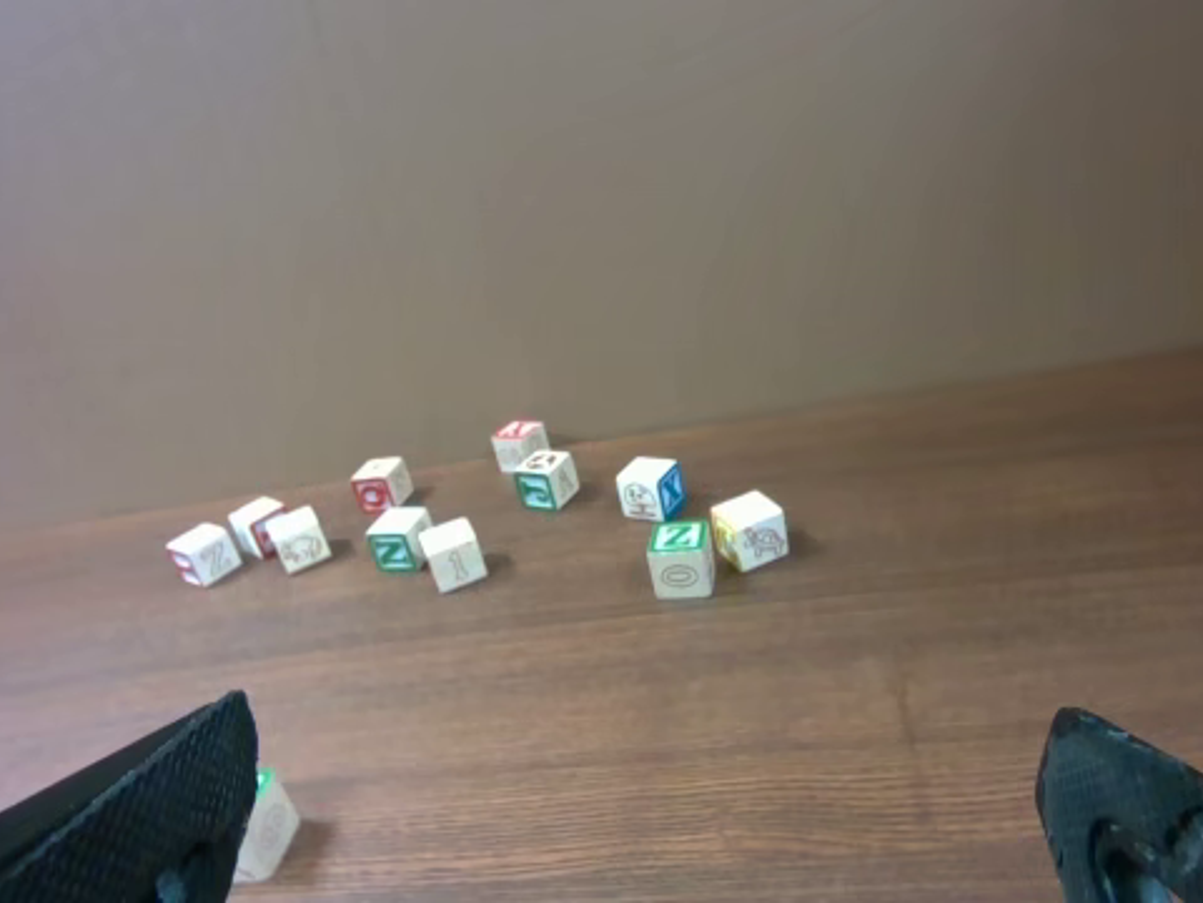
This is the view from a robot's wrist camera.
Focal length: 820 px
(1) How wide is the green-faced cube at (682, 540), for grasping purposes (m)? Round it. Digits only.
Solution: 0.03
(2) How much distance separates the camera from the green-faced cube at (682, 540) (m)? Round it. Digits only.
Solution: 0.43
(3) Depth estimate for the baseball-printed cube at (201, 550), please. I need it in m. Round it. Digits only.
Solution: 0.54
